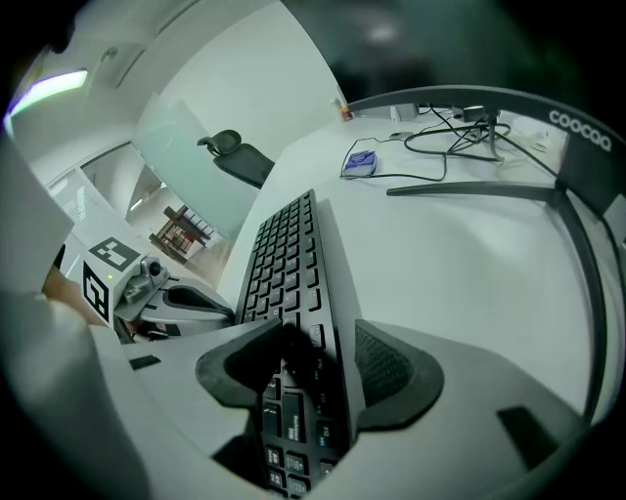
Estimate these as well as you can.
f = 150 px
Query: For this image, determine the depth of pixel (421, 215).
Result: 14.2cm from the camera.
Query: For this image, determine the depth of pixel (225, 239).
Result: 260.4cm from the camera.
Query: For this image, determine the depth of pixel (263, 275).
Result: 14.5cm from the camera.
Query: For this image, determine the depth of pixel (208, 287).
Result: 18.0cm from the camera.
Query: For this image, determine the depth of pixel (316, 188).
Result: 30.4cm from the camera.
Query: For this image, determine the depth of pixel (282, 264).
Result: 14.0cm from the camera.
